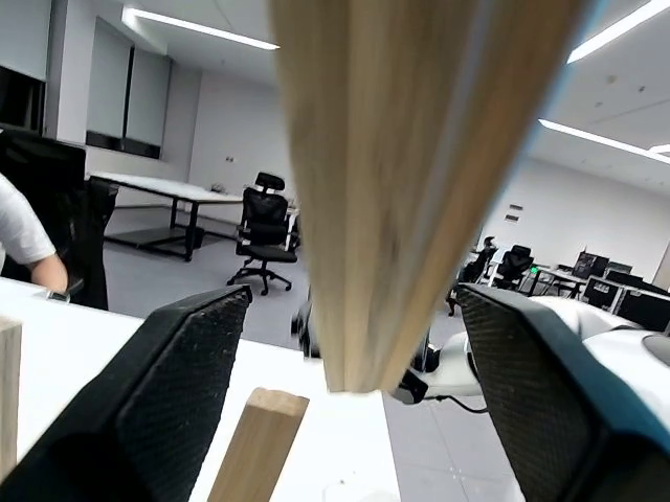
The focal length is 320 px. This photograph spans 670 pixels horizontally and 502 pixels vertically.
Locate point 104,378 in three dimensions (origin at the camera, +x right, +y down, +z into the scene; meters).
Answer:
(-0.041, 0.018, 0.055)

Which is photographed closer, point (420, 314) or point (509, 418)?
point (509, 418)

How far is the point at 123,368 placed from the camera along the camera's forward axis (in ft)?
0.185

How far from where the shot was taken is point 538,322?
0.218ft

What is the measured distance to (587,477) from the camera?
0.051m

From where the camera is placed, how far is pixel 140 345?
61 millimetres

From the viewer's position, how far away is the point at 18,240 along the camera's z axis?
0.859 metres

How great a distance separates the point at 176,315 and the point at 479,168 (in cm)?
7.3

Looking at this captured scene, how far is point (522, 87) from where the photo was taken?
5.5 centimetres

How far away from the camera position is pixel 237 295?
95 mm

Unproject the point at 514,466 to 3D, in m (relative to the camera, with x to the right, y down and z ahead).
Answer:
(0.037, 0.043, 0.069)

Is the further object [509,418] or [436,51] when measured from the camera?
[509,418]

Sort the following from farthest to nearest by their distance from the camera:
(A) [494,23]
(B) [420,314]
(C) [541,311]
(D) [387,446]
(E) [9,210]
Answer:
(E) [9,210], (D) [387,446], (B) [420,314], (C) [541,311], (A) [494,23]

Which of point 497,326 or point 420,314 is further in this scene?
point 420,314

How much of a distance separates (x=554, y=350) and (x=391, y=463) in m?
0.502

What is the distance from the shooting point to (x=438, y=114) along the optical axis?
0.062 m

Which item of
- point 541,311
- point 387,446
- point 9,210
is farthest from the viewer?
point 9,210

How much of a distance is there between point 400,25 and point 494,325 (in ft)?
0.215

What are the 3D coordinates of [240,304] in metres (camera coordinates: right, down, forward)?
(-0.032, 0.010, 0.096)

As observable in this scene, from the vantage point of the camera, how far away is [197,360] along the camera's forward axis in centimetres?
7.0

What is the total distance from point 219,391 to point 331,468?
43.7 cm
